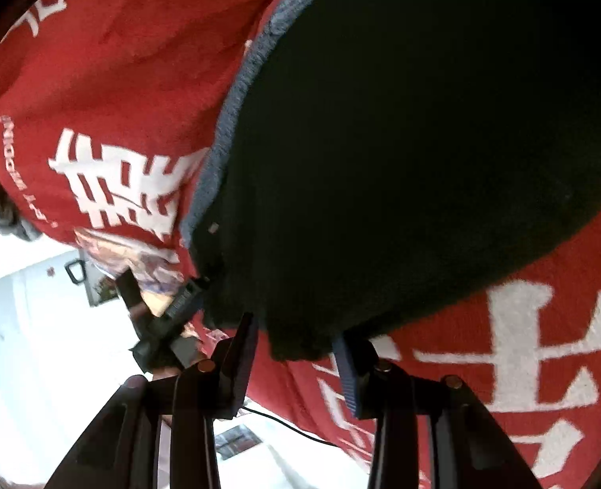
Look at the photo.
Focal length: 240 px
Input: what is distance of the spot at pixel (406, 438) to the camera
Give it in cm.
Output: Somewhere near 4.4cm.
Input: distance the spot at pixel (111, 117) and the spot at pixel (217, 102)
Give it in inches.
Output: About 6.2in.
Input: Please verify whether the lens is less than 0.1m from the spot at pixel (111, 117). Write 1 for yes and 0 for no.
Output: 0
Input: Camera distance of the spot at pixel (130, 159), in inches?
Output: 11.9in or so.
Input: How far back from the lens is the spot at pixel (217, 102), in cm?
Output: Close to 27.0cm.
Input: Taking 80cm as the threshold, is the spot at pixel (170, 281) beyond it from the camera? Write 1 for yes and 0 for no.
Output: 0
